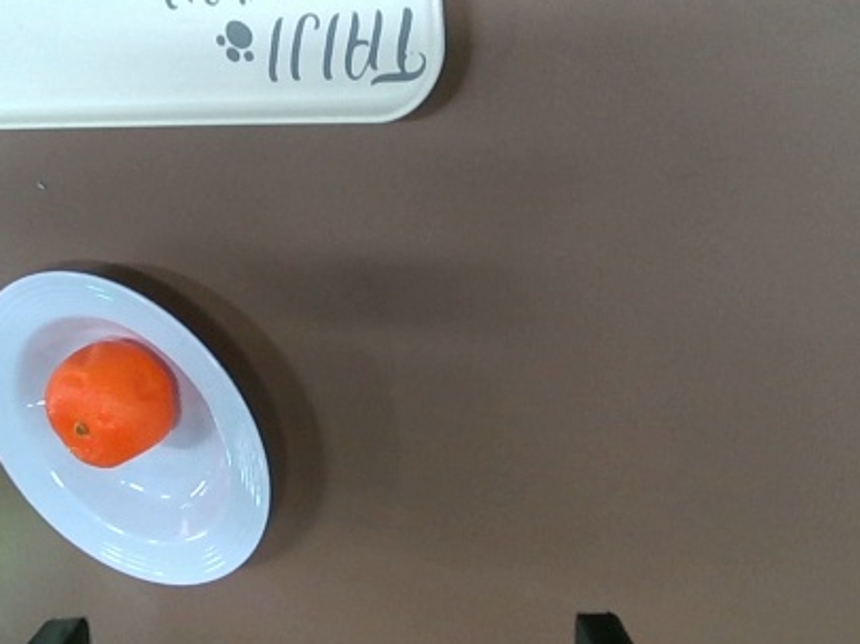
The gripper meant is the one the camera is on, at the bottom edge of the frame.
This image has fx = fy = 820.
<question>Is the plate near x=176, y=515 left or right of the robot hand?</question>
<answer>Left.</answer>
<question>Would lining up on the orange mean heading right?</question>
<answer>Nope.</answer>
<question>What distance along the pointing axis separates the jaws from the plate near x=176, y=515?</question>
<answer>Approx. 359 mm.</answer>
